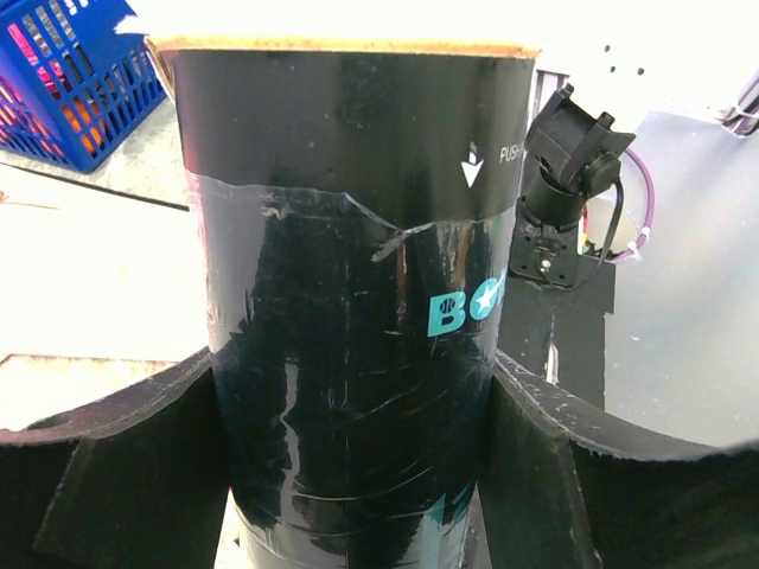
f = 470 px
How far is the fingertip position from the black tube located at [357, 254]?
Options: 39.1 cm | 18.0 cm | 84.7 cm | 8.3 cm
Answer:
8.3 cm
